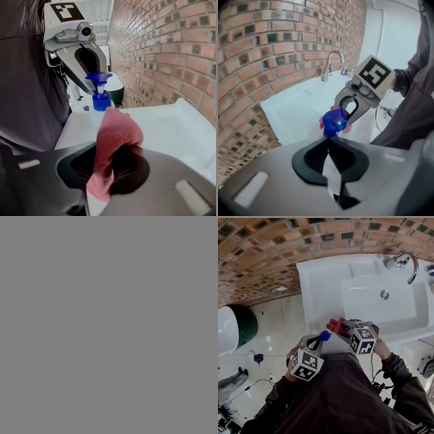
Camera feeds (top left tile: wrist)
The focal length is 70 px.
(1) How far from the camera would you say the pink cloth at x=117, y=130 is?
Solution: The pink cloth at x=117, y=130 sits about 8 cm away.
(2) From the camera, how far is the point at x=150, y=101?
Solution: About 55 cm.
(3) What's the spatial distance between the pink cloth at x=117, y=130 and the point at x=79, y=50?
Solution: Estimated: 14 cm.
